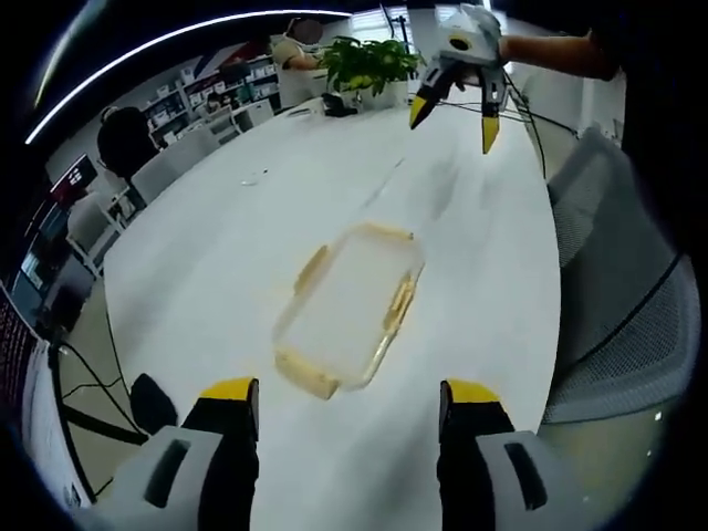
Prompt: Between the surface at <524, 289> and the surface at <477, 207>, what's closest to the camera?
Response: The surface at <524, 289>.

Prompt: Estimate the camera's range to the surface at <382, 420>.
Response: Approximately 0.162 m.

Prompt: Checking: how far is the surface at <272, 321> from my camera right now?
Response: Approximately 0.238 m.

